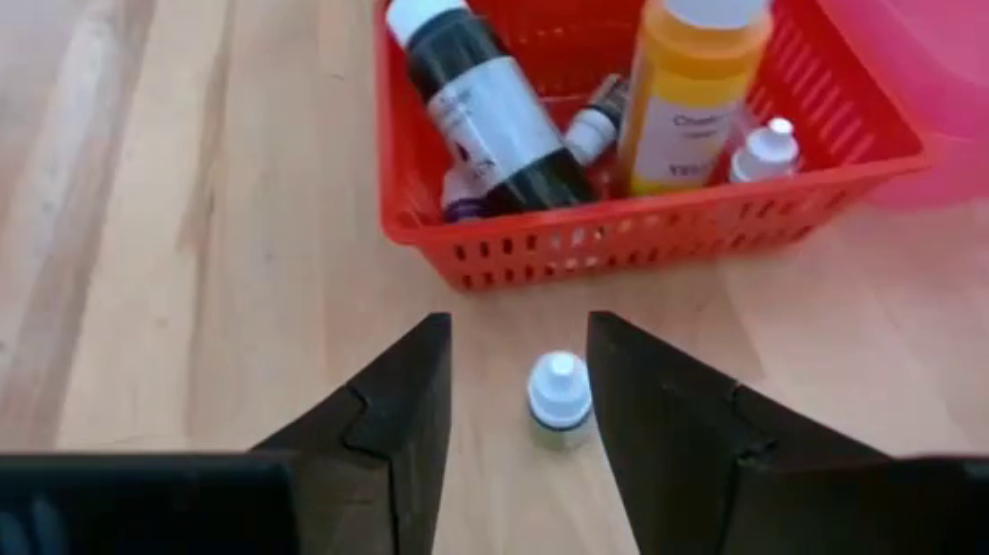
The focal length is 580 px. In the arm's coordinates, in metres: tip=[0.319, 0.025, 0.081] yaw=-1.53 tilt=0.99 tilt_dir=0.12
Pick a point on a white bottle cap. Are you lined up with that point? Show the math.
White bottle cap: pixel (764, 162)
Going straight down, the gripper lands at: (532, 459)
Offset right in the image ≈ 0.076 m
Offset up in the image ≈ 0.072 m
Image right, in the arm's axes = (cos(yaw), sin(yaw)) = (cos(-1.53), sin(-1.53)) = (0.041, -0.999)
Image up, in the arm's axes = (-sin(yaw), cos(yaw)) = (0.999, 0.041)
Move = offset right × image right + offset up × image up = 0.076 × (0.041, -0.999) + 0.072 × (0.999, 0.041) = (0.075, -0.073) m
Goal = tip + move = (0.319, 0.025) + (0.075, -0.073) = (0.394, -0.048) m
Length of the move = √(0.075² + (-0.073)²) = 0.105 m
Lined up (within 0.02 m)? 0.105 ≥ 0.02, so no
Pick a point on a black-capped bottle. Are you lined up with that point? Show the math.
Black-capped bottle: pixel (491, 119)
Going straight down, the gripper lands at: (532, 459)
Offset right in the image ≈ -0.005 m
Offset up in the image ≈ 0.090 m
Image right, in the arm's axes = (cos(yaw), sin(yaw)) = (cos(-1.53), sin(-1.53)) = (0.041, -0.999)
Image up, in the arm's axes = (-sin(yaw), cos(yaw)) = (0.999, 0.041)
Move = offset right × image right + offset up × image up = -0.005 × (0.041, -0.999) + 0.090 × (0.999, 0.041) = (0.090, 0.009) m
Goal = tip + move = (0.319, 0.025) + (0.090, 0.009) = (0.409, 0.034) m
Length of the move = √(0.090² + 0.009²) = 0.090 m
Lined up (within 0.02 m)? 0.090 ≥ 0.02, so no
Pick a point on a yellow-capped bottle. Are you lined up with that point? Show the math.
Yellow-capped bottle: pixel (706, 20)
Going straight down, the gripper lands at: (532, 459)
Offset right in the image ≈ 0.051 m
Offset up in the image ≈ 0.079 m
Image right, in the arm's axes = (cos(yaw), sin(yaw)) = (cos(-1.53), sin(-1.53)) = (0.041, -0.999)
Image up, in the arm's axes = (-sin(yaw), cos(yaw)) = (0.999, 0.041)
Move = offset right × image right + offset up × image up = 0.051 × (0.041, -0.999) + 0.079 × (0.999, 0.041) = (0.081, -0.048) m
Goal = tip + move = (0.319, 0.025) + (0.081, -0.048) = (0.400, -0.023) m
Length of the move = √(0.081² + (-0.048)²) = 0.094 m
Lined up (within 0.02 m)? 0.094 ≥ 0.02, so no
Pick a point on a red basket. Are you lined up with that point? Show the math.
Red basket: pixel (559, 8)
Going straight down, the gripper lands at: (532, 459)
Offset right in the image ≈ 0.022 m
Offset up in the image ≈ 0.152 m
Image right, in the arm's axes = (cos(yaw), sin(yaw)) = (cos(-1.53), sin(-1.53)) = (0.041, -0.999)
Image up, in the arm's axes = (-sin(yaw), cos(yaw)) = (0.999, 0.041)
Move = offset right × image right + offset up × image up = 0.022 × (0.041, -0.999) + 0.152 × (0.999, 0.041) = (0.153, -0.016) m
Goal = tip + move = (0.319, 0.025) + (0.153, -0.016) = (0.472, 0.009) m
Length of the move = √(0.153² + (-0.016)²) = 0.154 m
Lined up (within 0.02 m)? 0.154 ≥ 0.02, so no
